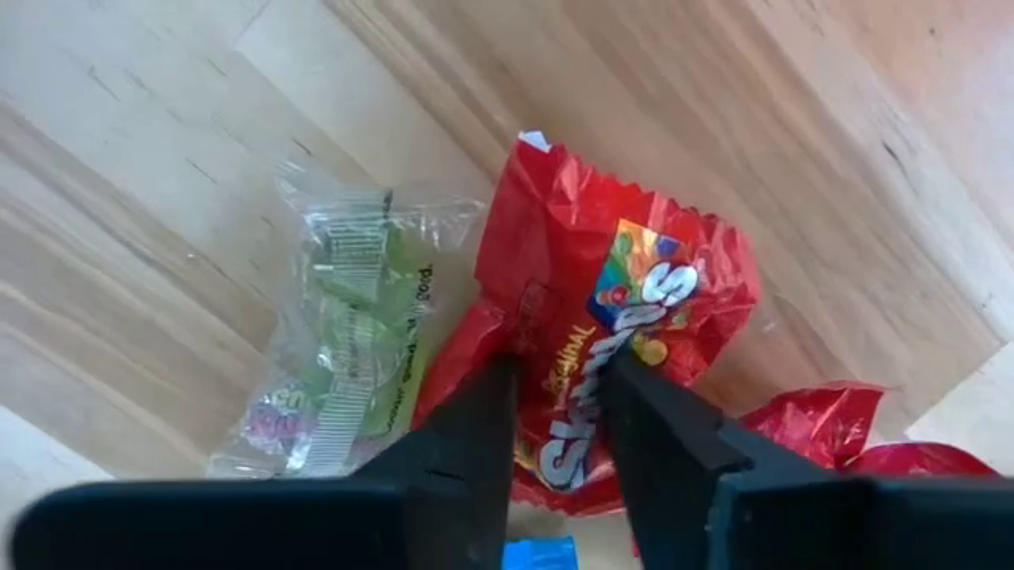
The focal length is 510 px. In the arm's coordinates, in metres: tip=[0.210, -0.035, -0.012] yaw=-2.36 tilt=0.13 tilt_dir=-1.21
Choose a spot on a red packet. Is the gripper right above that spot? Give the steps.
Red packet: pixel (610, 342)
Going straight down, the gripper lands at: (567, 372)
Gap right in the image ≈ 0.005 m
Gap up in the image ≈ 0.012 m
Image right, in the arm's axes = (cos(yaw), sin(yaw)) = (cos(-2.36), sin(-2.36)) = (-0.710, -0.704)
Image up, in the arm's axes = (-sin(yaw), cos(yaw)) = (0.704, -0.710)
Move = gap right · image right + gap up · image up = 0.005 · (-0.710, -0.704) + 0.012 · (0.704, -0.710) = (0.005, -0.012) m
Goal = tip + move = (0.210, -0.035) + (0.005, -0.012) = (0.215, -0.047) m
Length of the move = √(0.005² + (-0.012)²) = 0.013 m
Lined up (within 0.02 m)? 0.013 < 0.02, so yes
